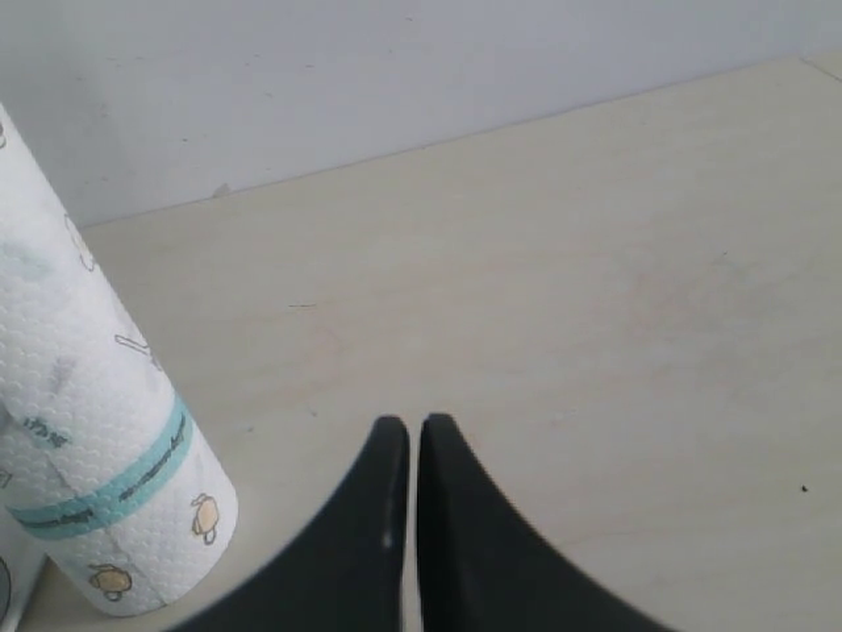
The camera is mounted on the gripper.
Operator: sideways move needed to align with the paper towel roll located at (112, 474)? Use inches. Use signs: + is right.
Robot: -4.9
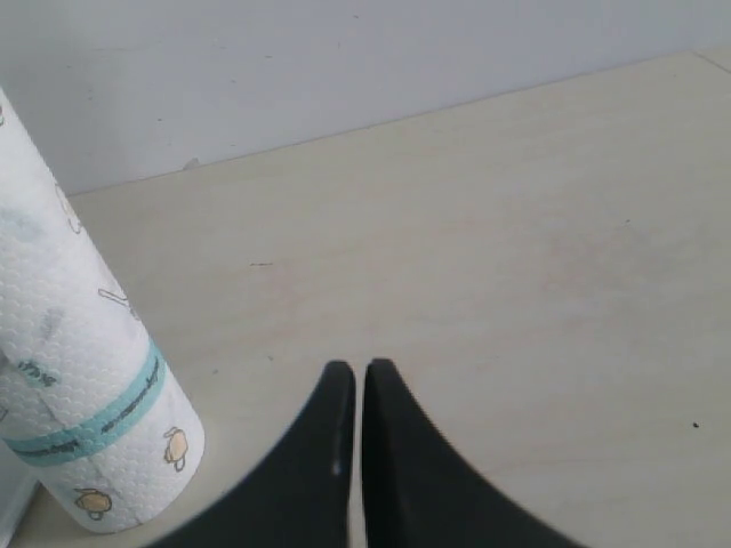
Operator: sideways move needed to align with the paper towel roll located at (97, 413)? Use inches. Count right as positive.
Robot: -4.9
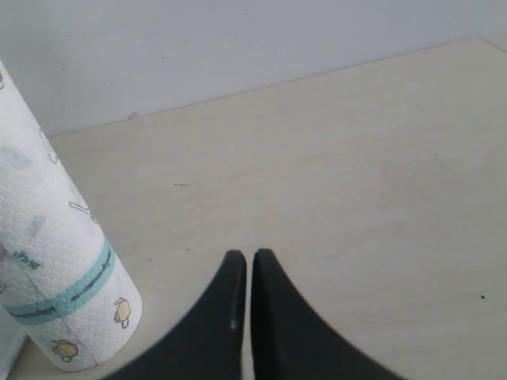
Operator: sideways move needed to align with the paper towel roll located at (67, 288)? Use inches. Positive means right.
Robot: -4.9
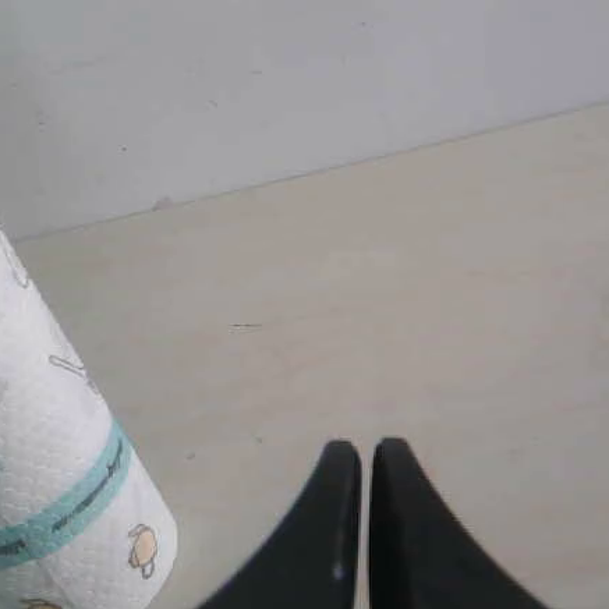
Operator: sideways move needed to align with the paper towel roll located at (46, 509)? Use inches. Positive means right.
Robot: -4.9
